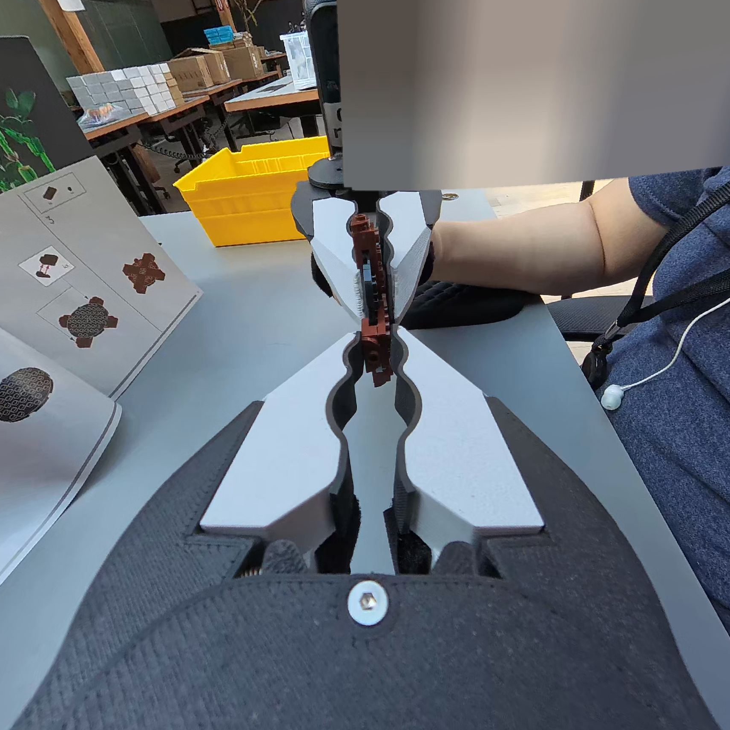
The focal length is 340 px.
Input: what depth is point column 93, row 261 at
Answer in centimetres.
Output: It's 36 cm away.
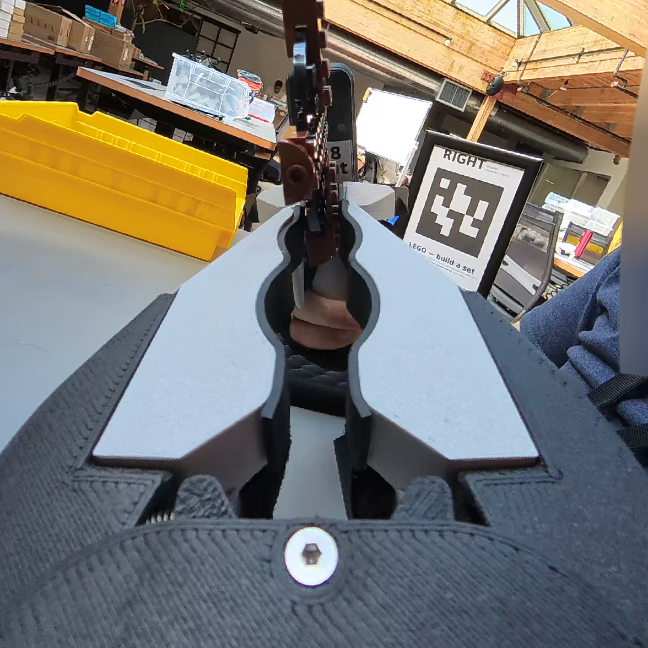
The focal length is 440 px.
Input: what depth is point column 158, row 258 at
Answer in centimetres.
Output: It's 52 cm away.
